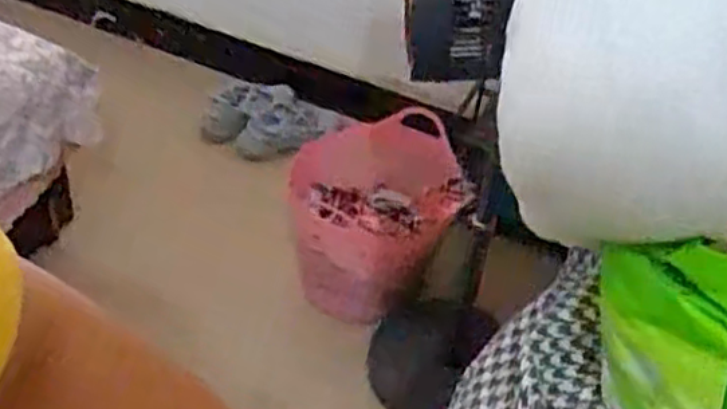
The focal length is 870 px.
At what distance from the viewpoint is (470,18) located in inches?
44.09

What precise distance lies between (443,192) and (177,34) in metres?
0.977

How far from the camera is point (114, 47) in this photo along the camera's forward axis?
7.417ft

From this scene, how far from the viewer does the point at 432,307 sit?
172.6cm

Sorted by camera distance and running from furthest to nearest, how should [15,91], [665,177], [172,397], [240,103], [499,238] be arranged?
[240,103] > [499,238] > [15,91] > [665,177] > [172,397]

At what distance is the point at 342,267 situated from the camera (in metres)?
1.701

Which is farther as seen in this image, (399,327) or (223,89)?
(223,89)

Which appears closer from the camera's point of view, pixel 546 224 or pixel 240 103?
pixel 546 224

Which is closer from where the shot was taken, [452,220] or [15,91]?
[15,91]

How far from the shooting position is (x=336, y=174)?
1.919 m

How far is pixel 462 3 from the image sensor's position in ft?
3.640

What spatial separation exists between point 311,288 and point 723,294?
1269mm

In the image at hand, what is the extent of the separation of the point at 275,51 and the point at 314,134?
0.349m

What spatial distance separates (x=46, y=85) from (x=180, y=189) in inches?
29.28

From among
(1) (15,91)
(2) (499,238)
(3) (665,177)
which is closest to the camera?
(3) (665,177)

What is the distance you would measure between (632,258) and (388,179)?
3.888 feet

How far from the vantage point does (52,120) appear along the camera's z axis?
149.5 cm

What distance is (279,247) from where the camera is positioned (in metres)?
2.107

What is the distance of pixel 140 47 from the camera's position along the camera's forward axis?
2257mm

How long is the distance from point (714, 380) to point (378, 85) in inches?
61.41

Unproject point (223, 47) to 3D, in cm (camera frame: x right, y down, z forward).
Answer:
(-36.4, -40.8, 226.1)

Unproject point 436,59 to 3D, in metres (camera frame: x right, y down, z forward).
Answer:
(0.102, -0.201, 1.204)

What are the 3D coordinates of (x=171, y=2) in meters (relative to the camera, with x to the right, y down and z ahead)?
(-0.506, -0.532, 2.287)
